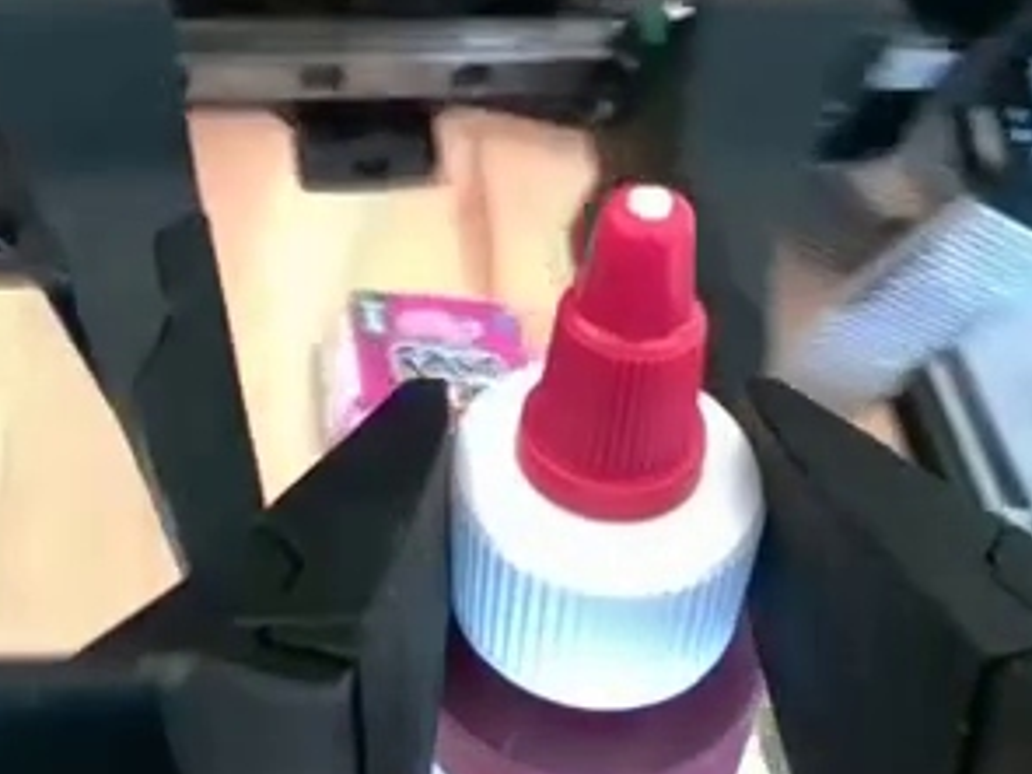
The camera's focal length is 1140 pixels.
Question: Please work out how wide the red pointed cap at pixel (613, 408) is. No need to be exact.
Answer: 1 cm

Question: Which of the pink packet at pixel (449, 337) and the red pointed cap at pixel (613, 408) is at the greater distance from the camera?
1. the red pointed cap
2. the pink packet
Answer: 2. the pink packet

